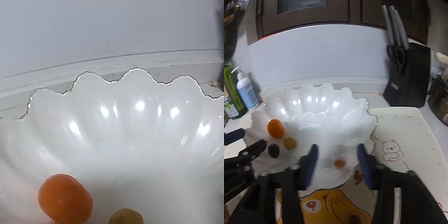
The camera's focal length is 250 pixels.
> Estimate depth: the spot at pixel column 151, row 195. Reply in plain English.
22.9 cm.
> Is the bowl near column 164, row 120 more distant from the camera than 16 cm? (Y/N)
Y.
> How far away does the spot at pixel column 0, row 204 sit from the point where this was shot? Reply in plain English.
Estimated at 16.5 cm.
